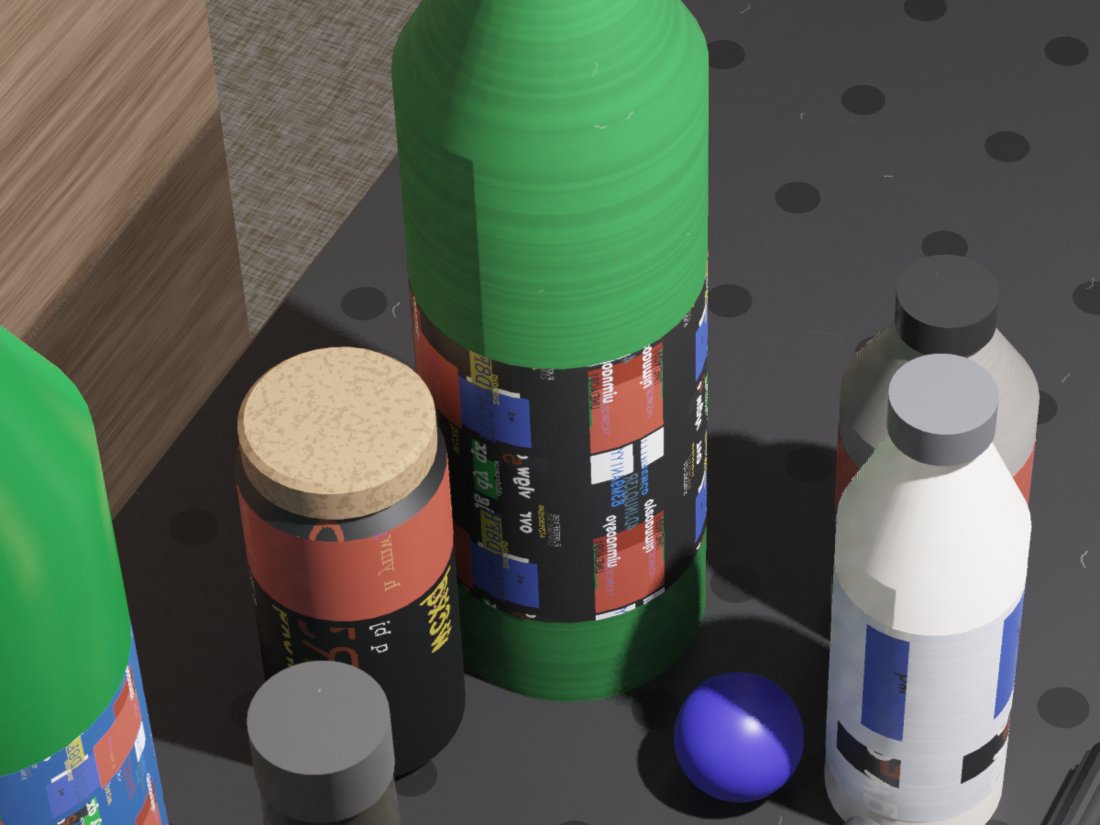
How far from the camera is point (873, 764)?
1054mm

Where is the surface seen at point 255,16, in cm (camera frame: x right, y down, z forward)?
(-22.9, -30.8, 275.2)

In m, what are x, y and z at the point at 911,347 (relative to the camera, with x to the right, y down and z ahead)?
(0.106, -0.019, 1.037)

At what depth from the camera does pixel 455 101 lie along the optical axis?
3.121 ft

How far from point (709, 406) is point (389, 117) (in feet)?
4.897

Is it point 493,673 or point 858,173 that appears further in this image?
point 858,173

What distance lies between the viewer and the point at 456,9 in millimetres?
947

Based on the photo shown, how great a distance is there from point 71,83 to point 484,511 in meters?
0.791

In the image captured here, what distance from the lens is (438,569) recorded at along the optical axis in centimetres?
104.4

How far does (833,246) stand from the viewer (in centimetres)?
125.4

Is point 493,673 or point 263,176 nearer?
point 493,673

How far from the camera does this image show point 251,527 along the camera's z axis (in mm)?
1027

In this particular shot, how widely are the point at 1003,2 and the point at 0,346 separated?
582mm

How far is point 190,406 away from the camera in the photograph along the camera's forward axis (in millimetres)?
2051

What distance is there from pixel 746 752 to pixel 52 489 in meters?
0.280

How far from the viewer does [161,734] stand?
1.117m

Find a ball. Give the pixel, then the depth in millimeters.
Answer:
[739, 737], 1065 millimeters

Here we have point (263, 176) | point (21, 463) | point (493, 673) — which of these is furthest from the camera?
point (263, 176)
